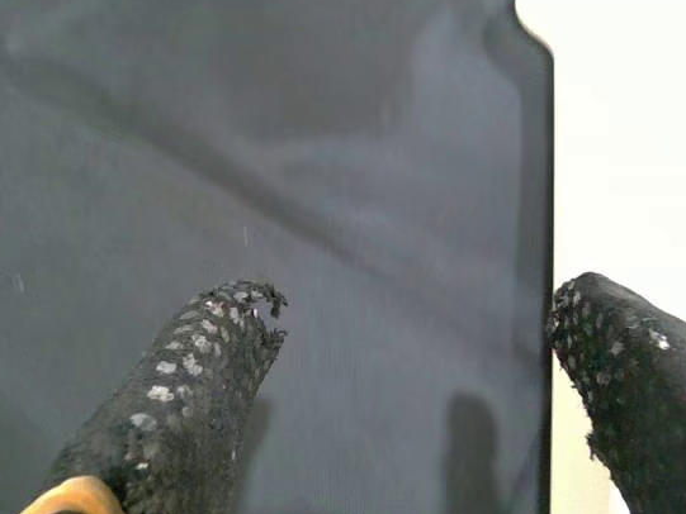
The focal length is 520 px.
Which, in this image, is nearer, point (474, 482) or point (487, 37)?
point (474, 482)

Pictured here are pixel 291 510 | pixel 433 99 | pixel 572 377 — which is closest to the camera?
pixel 572 377

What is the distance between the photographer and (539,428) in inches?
5.62

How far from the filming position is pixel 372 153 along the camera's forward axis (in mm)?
183

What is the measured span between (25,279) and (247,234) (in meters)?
0.068

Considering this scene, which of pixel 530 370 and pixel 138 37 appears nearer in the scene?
pixel 530 370

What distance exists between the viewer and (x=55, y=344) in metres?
0.152

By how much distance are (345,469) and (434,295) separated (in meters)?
0.058

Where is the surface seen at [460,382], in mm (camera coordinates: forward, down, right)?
(148, 37, 35)

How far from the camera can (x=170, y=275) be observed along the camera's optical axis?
0.162m

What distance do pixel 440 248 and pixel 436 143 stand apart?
0.043m

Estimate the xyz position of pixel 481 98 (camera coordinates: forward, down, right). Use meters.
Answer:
(0.195, -0.061, 0.053)

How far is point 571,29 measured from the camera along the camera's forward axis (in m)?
0.194

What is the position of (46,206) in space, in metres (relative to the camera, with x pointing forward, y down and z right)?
(0.172, -0.016, -0.097)

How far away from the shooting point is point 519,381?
148mm

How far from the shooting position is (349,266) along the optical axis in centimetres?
16.4

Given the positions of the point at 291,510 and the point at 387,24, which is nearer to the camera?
the point at 291,510

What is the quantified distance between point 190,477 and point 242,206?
0.389 ft

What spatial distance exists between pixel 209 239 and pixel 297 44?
0.091m

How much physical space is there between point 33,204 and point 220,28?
0.098m

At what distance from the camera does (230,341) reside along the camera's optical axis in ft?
0.262

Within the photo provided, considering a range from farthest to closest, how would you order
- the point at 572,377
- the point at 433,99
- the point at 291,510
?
the point at 433,99
the point at 291,510
the point at 572,377

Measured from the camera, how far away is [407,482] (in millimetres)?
136
